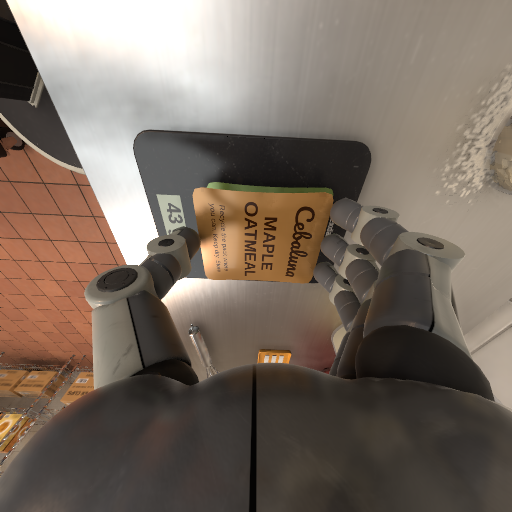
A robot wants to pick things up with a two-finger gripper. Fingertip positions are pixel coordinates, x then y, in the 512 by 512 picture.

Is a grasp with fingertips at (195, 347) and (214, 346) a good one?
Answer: Yes

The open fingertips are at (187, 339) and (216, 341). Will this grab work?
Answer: Yes

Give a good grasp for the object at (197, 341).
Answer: [[186, 338], [220, 350]]

